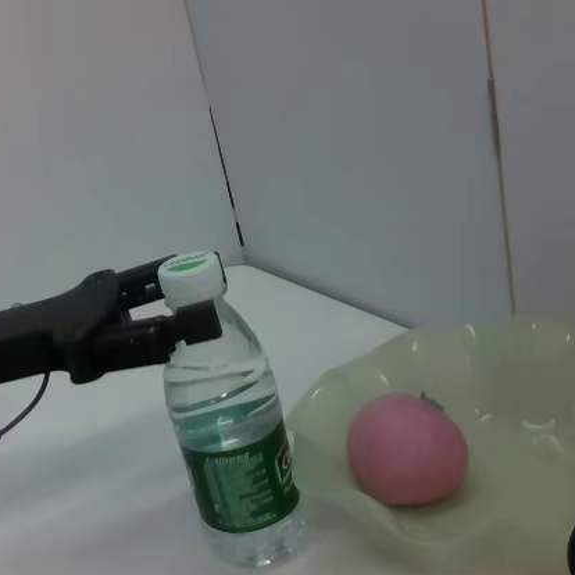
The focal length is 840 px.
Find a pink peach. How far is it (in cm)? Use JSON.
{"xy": [407, 449], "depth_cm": 46.1}
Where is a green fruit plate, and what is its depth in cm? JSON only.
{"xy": [511, 367], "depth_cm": 52.7}
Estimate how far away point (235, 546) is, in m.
0.464
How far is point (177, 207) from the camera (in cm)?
88.1
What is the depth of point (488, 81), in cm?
51.2
